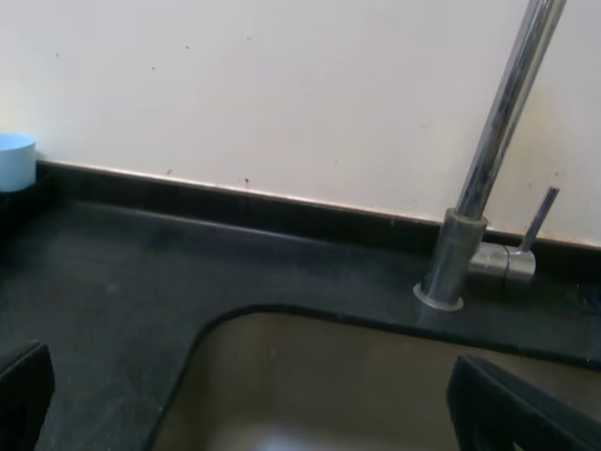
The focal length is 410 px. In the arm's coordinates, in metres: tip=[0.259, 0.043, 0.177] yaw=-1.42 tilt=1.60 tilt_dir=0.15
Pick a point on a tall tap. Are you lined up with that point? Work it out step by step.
Tall tap: at (492, 144)
Where the gripper would land if lowered straight down: below the image
Gap right in the image ≈ 0.195 m
Gap up in the image ≈ 0.266 m
Image right, in the arm's axes = (cos(yaw), sin(yaw)) = (cos(-1.42), sin(-1.42)) = (0.150, -0.989)
Image up, in the arm's axes = (-sin(yaw), cos(yaw)) = (0.989, 0.150)
Move = gap right × image right + gap up × image up = 0.195 × (0.150, -0.989) + 0.266 × (0.989, 0.150) = (0.292, -0.153) m
New position = tip + move = (0.259, 0.043) + (0.292, -0.153) = (0.551, -0.110) m
Length of the move = √(0.292² + (-0.153)²) = 0.330 m
Lined up (within 0.02 m)? 0.330 ≥ 0.02, so no
